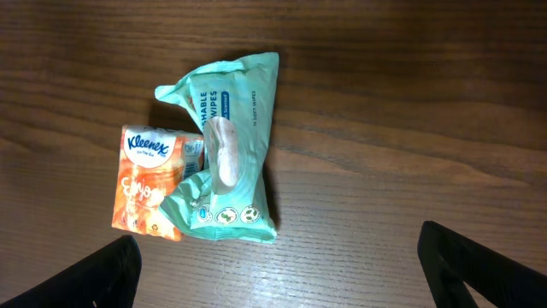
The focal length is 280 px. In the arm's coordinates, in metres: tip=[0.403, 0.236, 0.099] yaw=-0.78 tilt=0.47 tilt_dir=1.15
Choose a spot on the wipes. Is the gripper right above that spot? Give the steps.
Wipes: pixel (227, 154)
Going straight down, the gripper lands at: (297, 202)
Offset right in the picture ≈ -0.037 m
Offset up in the picture ≈ 0.033 m
Picture right, in the arm's axes = (cos(yaw), sin(yaw)) = (cos(-0.78), sin(-0.78)) = (0.711, -0.703)
Picture up, in the arm's axes = (-sin(yaw), cos(yaw)) = (0.703, 0.711)
Move = offset right × picture right + offset up × picture up = -0.037 × (0.711, -0.703) + 0.033 × (0.703, 0.711) = (-0.003, 0.049) m
New position = tip + move = (0.403, 0.236) + (-0.003, 0.049) = (0.400, 0.285) m
Length of the move = √((-0.003)² + 0.049²) = 0.049 m
Lined up (within 0.02 m)? 0.049 ≥ 0.02, so no
